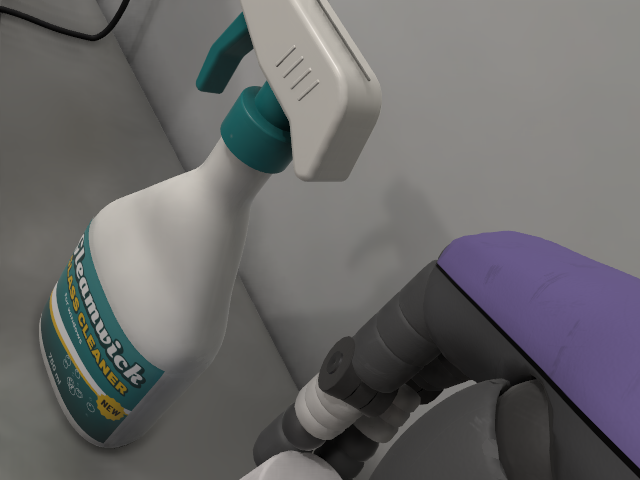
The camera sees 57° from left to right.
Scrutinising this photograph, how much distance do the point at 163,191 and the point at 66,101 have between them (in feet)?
0.963

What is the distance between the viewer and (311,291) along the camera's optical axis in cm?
44.8

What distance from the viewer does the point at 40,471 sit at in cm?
32.2

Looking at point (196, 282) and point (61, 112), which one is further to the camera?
point (61, 112)

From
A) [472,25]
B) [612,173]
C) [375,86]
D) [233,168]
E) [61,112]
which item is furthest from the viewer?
[61,112]

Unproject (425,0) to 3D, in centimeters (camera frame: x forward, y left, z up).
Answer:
(36.3, -6.4, 14.6)

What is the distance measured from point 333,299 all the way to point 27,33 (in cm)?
37.1

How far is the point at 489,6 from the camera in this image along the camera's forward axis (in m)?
0.335

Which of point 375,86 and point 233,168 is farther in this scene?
point 233,168

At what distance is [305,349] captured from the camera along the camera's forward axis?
457 mm

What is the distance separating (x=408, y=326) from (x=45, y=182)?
386 mm

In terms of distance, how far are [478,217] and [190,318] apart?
17.7 centimetres

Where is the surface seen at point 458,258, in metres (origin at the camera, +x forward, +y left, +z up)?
(0.120, -0.028, -0.004)

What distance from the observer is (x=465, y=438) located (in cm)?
7.9

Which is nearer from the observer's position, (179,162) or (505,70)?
(505,70)

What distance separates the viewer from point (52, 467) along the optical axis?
1.073ft

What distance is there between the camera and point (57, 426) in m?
0.342

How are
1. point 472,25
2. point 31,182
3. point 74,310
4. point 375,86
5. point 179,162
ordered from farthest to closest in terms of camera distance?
point 179,162 → point 31,182 → point 472,25 → point 74,310 → point 375,86

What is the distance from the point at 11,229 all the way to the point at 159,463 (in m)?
0.186

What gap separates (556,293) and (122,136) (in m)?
0.493

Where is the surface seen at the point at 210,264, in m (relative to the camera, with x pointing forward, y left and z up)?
(0.270, 0.050, -0.011)

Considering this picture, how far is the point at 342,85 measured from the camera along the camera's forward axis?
20.4cm

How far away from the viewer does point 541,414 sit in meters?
0.076
